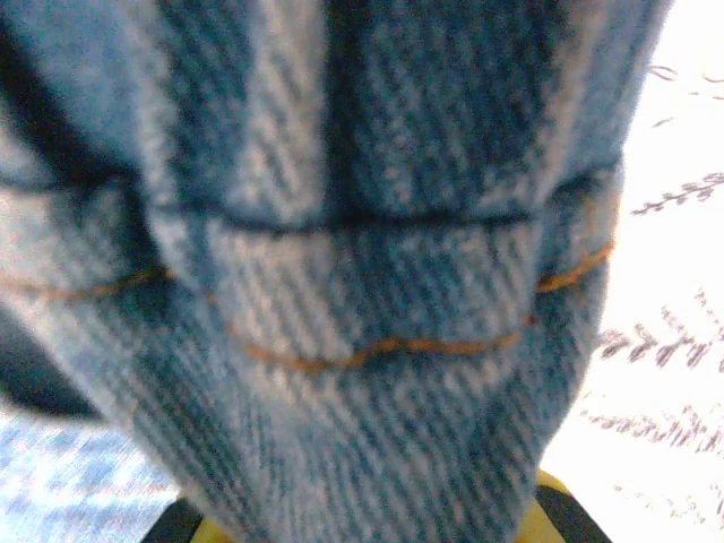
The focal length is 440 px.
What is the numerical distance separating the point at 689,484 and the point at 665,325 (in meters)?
0.037

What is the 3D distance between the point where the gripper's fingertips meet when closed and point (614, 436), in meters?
0.055

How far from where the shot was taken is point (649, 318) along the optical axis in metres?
0.089

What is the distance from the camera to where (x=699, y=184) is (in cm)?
7.9

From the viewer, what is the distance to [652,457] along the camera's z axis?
9.6 centimetres

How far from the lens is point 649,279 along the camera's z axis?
0.087m

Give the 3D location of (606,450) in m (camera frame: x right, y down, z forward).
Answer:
(0.055, 0.041, 0.100)

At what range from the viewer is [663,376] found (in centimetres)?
9.0

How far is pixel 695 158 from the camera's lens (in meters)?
0.078

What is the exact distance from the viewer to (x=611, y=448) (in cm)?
9.9

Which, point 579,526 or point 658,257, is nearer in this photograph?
point 579,526

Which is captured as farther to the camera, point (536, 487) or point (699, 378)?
point (699, 378)

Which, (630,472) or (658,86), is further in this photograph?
(630,472)

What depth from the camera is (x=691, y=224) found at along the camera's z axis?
81 mm

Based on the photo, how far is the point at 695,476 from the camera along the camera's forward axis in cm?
9.3

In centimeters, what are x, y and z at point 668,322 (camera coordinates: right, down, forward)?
(6.0, 1.0, 8.7)

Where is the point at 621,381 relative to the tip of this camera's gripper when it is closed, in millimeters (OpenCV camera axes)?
(54, -12, 1)

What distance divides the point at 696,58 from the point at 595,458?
0.084m

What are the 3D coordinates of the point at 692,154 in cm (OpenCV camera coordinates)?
(5.9, -2.1, 7.8)

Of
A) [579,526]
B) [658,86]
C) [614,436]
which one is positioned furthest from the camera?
[614,436]

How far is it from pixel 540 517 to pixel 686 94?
0.242 ft

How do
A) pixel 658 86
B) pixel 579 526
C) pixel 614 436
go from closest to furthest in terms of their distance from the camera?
pixel 579 526 < pixel 658 86 < pixel 614 436

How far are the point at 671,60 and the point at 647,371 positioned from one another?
6.0cm

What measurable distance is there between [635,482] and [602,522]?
0.047 ft
